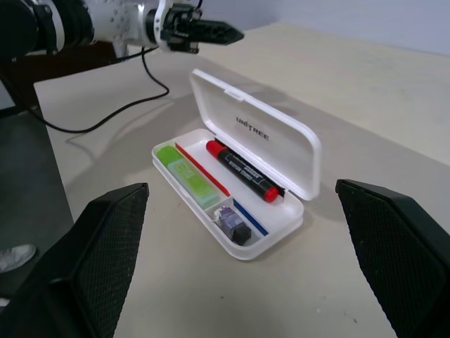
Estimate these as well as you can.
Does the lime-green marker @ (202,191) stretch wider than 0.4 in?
Yes
